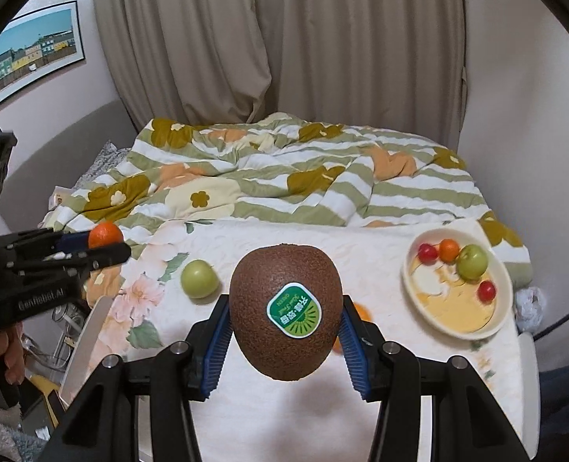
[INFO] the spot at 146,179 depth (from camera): 0.89 m.
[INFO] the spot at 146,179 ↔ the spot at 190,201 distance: 0.31 m.
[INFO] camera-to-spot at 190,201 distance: 0.78 m.
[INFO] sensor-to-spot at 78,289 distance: 0.10 m.
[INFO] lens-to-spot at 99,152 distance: 1.07 m.
